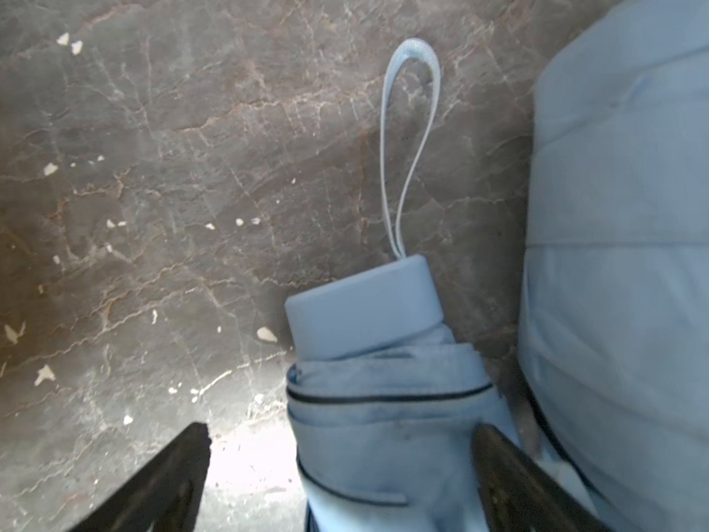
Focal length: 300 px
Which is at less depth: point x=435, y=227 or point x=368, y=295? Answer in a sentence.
It looks like point x=368, y=295 is nearer.

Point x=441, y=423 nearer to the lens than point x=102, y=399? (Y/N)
Y

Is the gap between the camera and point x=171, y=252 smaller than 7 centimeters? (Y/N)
N

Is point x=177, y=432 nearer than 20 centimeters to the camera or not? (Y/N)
Y

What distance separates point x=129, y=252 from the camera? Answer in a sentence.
The camera is 13.0 centimeters from point x=129, y=252.

